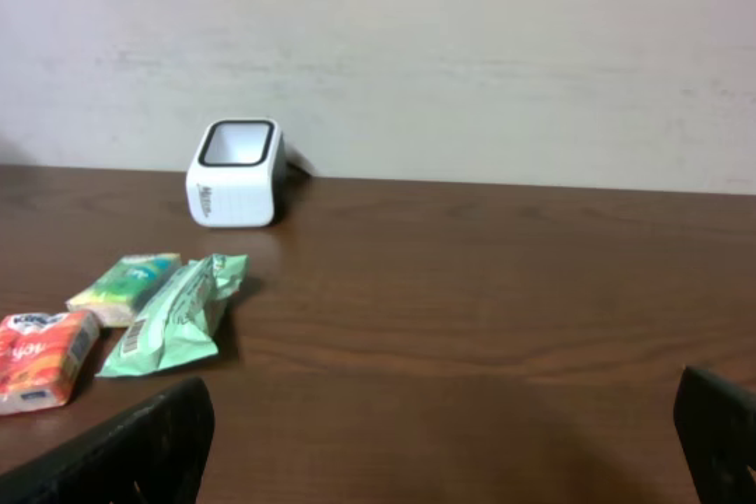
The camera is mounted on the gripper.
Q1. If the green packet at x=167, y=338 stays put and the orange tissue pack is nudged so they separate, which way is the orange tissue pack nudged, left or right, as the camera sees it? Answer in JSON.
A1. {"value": "left"}

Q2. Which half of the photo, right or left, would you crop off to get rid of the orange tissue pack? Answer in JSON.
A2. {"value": "left"}

